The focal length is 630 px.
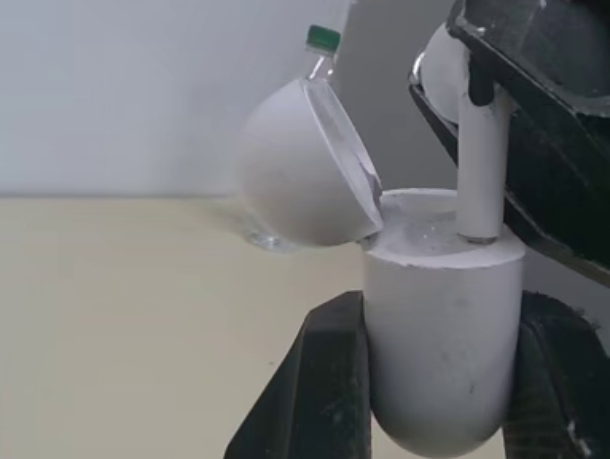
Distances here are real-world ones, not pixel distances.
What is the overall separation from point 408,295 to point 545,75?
0.029 meters

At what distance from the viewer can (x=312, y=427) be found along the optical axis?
63 millimetres

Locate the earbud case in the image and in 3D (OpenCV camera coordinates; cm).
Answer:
[441, 376], at (1.7, 1.8, 7.4)

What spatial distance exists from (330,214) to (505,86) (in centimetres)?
2.6

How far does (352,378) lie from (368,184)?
0.083ft

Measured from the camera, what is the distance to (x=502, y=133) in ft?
0.233

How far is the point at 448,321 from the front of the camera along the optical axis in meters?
0.072

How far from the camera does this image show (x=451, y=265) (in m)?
0.070

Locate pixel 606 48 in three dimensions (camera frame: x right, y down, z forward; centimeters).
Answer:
(3.3, -2.0, 6.5)

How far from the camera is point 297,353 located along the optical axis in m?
0.075

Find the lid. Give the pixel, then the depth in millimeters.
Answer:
(298,168), 76 millimeters

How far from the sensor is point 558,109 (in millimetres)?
59

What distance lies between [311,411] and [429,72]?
0.042 metres

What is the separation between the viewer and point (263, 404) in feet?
0.227

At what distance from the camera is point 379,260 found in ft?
0.249

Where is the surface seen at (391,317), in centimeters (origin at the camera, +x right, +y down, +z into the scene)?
(1.1, 1.1, 7.6)
